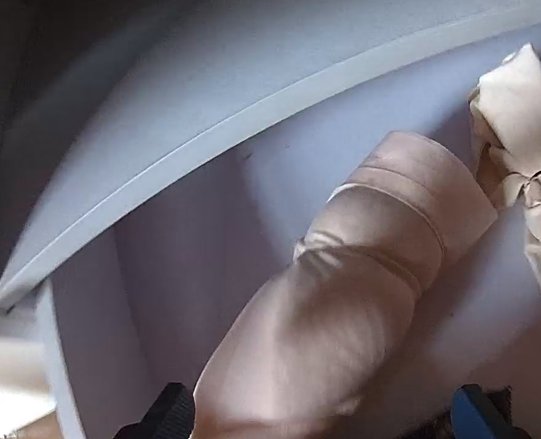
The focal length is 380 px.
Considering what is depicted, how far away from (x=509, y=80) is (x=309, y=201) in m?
0.146

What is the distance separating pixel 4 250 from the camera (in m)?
0.181

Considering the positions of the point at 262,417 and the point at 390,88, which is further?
the point at 390,88

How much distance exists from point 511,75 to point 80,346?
0.922 ft

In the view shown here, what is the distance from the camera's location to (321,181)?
0.253 meters

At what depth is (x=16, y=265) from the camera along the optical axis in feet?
0.567

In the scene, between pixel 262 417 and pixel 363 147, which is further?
pixel 363 147

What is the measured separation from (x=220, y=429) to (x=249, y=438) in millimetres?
13

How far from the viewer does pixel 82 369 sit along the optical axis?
18.2 cm

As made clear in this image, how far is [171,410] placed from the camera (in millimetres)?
95

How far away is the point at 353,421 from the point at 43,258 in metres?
0.183

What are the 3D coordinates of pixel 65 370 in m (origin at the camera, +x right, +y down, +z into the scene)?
(-0.113, 0.074, 0.170)

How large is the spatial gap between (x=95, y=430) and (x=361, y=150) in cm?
23.7

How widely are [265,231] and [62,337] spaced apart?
0.475 feet

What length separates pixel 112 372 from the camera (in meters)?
0.203

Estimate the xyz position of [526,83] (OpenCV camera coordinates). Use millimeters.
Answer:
(128, -78, 156)

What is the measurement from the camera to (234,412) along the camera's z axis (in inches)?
5.62

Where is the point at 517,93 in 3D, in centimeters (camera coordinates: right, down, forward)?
(12.5, -7.2, 16.0)

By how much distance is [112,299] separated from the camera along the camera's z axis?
25.0 cm

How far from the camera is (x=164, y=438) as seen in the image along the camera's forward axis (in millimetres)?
87
